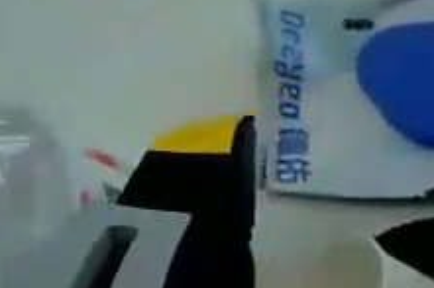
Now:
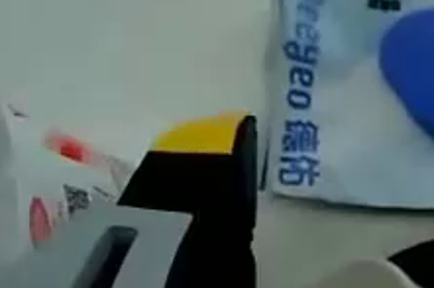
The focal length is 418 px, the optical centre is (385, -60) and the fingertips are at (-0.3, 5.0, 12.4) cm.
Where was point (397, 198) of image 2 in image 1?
[377, 190]
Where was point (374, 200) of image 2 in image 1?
[357, 193]
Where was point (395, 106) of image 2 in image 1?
[373, 112]
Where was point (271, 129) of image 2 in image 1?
[267, 137]
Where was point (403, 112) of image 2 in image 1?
[380, 117]
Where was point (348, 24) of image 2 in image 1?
[327, 43]
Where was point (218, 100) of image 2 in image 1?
[214, 108]
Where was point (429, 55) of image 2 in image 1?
[401, 67]
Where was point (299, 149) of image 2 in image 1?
[292, 153]
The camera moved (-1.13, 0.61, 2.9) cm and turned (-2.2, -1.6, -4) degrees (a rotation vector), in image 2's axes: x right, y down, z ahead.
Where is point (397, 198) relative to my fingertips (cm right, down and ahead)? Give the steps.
In image 1: (377, 190)
Lens distortion: significant, but it mostly cancels in the depth
Without the rotation = (377, 190) rotated by (2.2, 1.6, 4) degrees = (372, 168)
Disparity in y = 168 - 198 = -30 px
Pixels from centre = 168 - (-60) = 228 px
Depth = (focal length · move down - pixels from centre · move ahead) / disparity = (418 · 0.61 - 228 · 2.9) / (-30) = (254.98 - 661.2) / (-30) = -406.22 / (-30) = 13.5 cm
Right of the camera ≈ 0.5 cm
Down from the camera ≈ 9.7 cm
From the fingertips = (right, down, depth) - fingertips = (0.5, 9.7, 13.5) - (-0.3, 5.0, 12.4) = (0.8, 4.7, 1.1) cm
Would closing now pinch that exact spot? no
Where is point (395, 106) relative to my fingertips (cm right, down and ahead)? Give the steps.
In image 1: (373, 112)
Lens distortion: too large to triangulate
Depth by eye ≈ 17.0 cm
Right of the camera ≈ 0.4 cm
Down from the camera ≈ 7.2 cm
From the fingertips = (right, down, depth) - fingertips = (0.4, 7.2, 17.0) - (-0.3, 5.0, 12.4) = (0.7, 2.2, 4.6) cm
Would closing now pinch that exact spot? no
